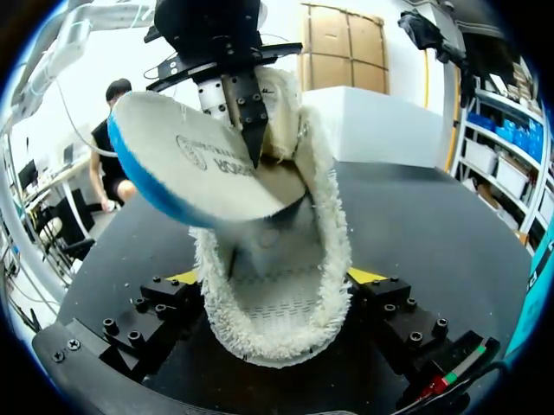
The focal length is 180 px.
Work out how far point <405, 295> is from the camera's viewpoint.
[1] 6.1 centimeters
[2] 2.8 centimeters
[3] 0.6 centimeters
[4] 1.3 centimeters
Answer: [1] 6.1 centimeters
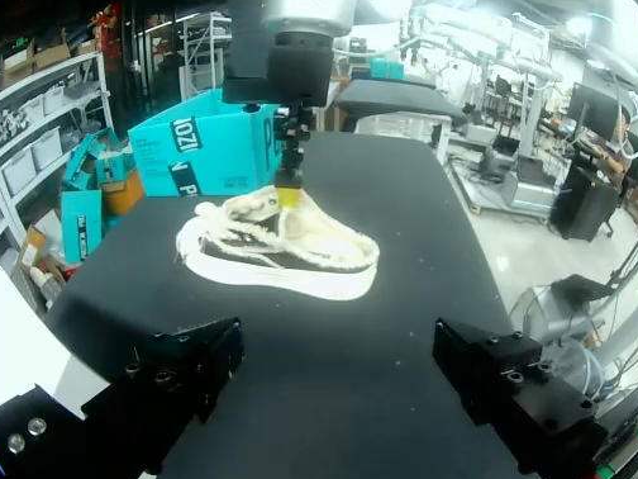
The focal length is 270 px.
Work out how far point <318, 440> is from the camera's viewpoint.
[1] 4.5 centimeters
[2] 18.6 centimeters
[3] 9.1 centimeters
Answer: [2] 18.6 centimeters
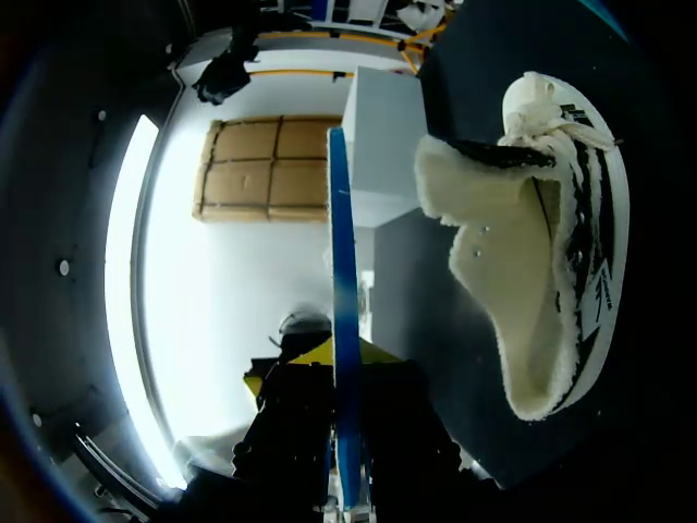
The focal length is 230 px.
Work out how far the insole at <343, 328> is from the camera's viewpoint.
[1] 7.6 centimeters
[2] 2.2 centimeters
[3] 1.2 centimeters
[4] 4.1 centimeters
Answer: [1] 7.6 centimeters
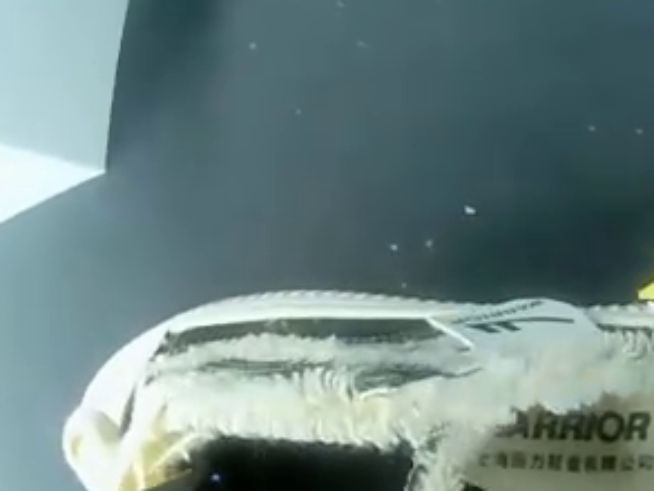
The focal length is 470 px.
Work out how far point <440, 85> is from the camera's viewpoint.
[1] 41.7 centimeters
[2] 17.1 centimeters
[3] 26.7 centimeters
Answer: [2] 17.1 centimeters
